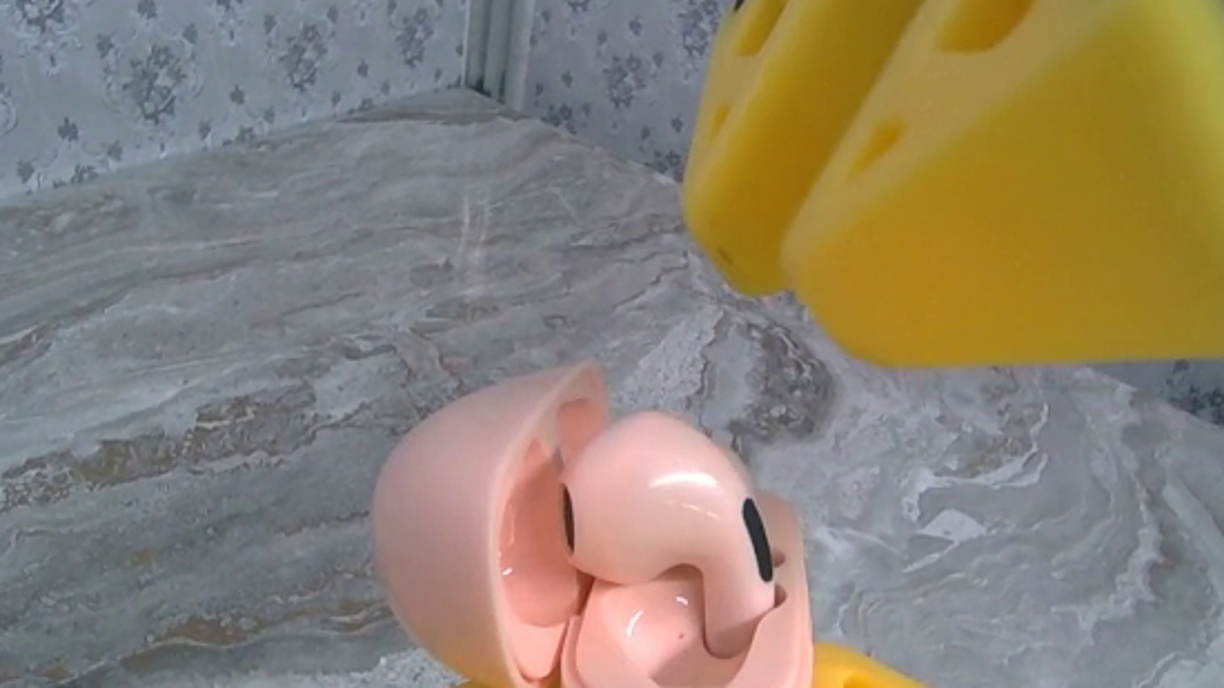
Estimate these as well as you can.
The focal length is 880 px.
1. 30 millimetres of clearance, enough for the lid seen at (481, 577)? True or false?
true
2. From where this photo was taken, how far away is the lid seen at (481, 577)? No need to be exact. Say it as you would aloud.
sixty-two millimetres
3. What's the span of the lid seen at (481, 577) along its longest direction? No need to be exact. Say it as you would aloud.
twenty-four millimetres
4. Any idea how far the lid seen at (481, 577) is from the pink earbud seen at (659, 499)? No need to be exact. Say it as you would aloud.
sixteen millimetres
